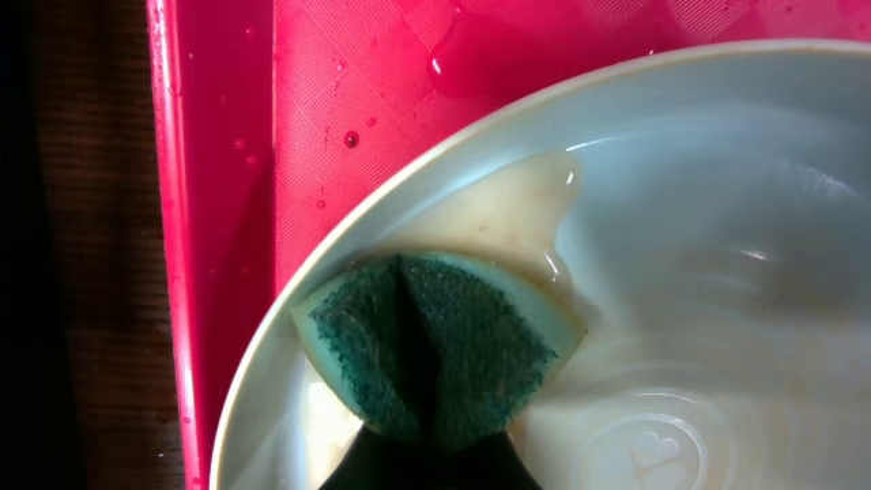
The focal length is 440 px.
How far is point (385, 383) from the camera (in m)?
0.069
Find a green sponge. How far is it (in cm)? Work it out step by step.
Pixel: (440, 339)
Edges: (356, 414), (493, 264)
Span in the image = √((493 − 356)² + (414 − 264)²) = 203 px
True span ≈ 3.4 cm
Depth = focal length × true span / span in the image = 440 × 3.4 / 203 = 7.4 cm
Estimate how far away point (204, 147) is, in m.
0.070
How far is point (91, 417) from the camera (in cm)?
10.2
